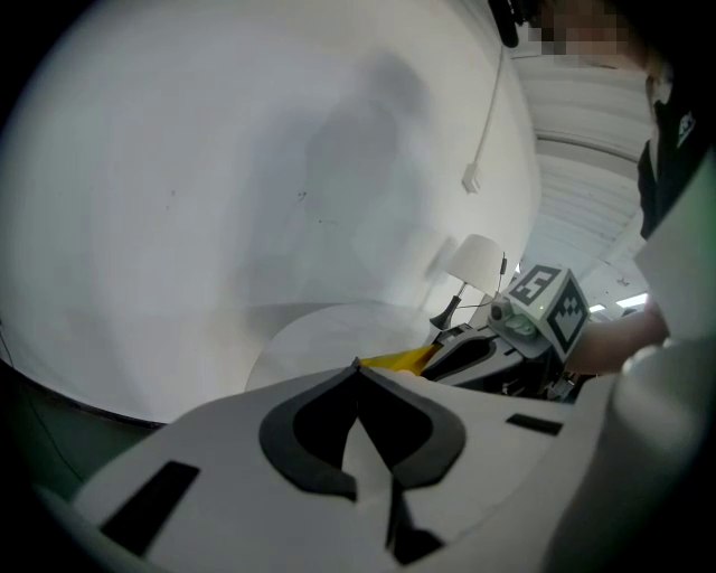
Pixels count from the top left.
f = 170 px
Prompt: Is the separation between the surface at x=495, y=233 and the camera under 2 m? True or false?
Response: True.

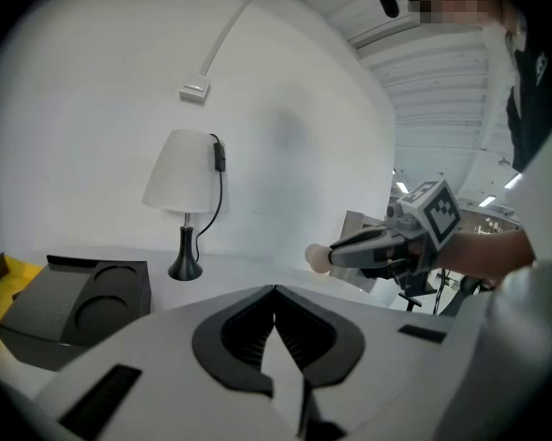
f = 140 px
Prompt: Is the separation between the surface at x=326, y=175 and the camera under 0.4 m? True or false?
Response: False.

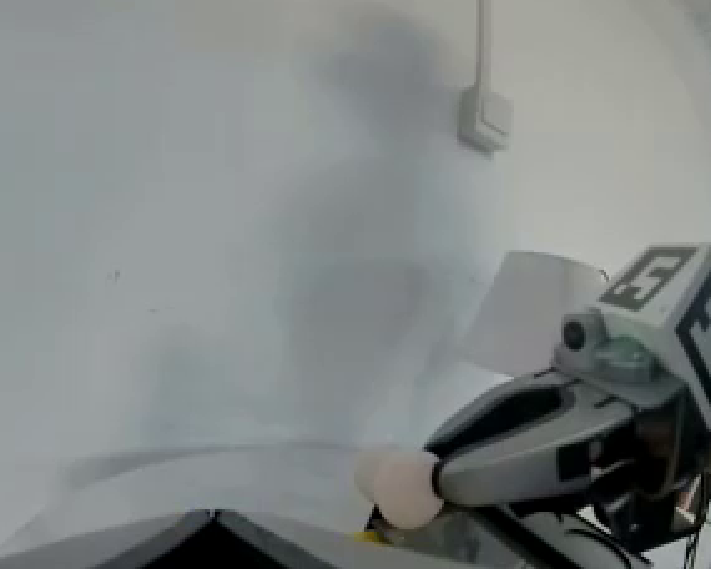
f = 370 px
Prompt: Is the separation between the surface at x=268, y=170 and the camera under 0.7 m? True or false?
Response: True.

